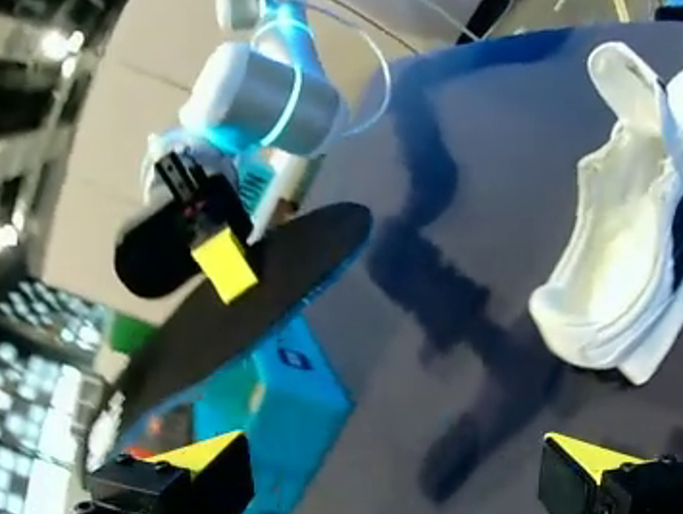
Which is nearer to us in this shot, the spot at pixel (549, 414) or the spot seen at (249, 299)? spot seen at (249, 299)
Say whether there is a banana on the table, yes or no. No
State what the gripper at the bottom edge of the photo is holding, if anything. Nothing
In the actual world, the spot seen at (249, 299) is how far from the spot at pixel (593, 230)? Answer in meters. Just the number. 0.239
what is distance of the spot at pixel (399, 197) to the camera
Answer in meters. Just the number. 0.685
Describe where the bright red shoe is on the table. The shoe is white, not red; it's on the right side.
